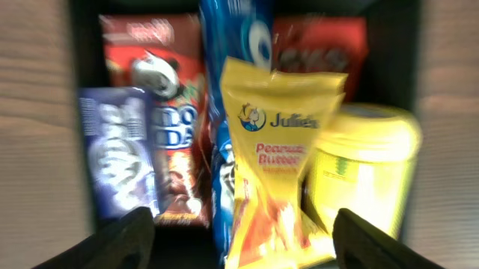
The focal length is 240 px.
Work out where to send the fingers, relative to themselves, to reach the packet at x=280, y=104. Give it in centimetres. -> 2.0 right, 3.2 up, 4.5 forward
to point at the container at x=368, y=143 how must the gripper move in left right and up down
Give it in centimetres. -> 6.6 right, 1.4 up
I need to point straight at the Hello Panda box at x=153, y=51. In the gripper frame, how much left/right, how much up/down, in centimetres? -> 5.1 left, 5.4 up
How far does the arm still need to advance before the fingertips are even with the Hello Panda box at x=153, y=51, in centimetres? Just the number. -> 8.0
